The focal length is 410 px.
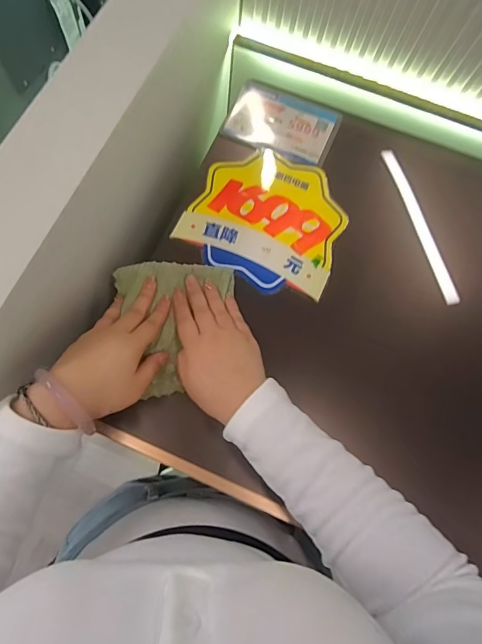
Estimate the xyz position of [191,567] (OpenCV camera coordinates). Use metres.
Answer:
(-0.030, 0.141, 0.246)

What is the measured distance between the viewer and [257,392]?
39.1cm

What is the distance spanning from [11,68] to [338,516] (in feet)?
2.688

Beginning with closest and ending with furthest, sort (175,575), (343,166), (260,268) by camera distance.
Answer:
(175,575)
(260,268)
(343,166)

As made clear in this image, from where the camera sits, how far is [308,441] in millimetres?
386

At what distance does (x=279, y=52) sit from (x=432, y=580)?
71.7cm

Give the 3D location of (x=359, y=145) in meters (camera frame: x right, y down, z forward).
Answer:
(0.579, -0.870, 1.982)

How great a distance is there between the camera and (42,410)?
0.349 meters

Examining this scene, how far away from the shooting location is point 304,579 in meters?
0.262

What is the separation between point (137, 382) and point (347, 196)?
6.556 ft

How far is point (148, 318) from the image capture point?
46.2 centimetres

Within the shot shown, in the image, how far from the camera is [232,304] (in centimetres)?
48.3

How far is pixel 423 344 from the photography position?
8.497 ft

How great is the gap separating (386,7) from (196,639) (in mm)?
699

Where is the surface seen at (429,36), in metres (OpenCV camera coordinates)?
(0.259, -0.393, 0.549)

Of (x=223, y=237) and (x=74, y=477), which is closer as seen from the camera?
(x=223, y=237)

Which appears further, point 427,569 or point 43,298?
point 43,298

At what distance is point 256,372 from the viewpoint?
417 millimetres

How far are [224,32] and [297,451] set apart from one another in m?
0.612

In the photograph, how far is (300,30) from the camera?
1.984 ft

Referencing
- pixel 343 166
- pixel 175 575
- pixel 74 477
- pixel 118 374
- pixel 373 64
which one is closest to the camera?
pixel 175 575

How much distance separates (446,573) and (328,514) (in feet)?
0.304

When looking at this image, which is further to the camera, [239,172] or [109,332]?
[239,172]
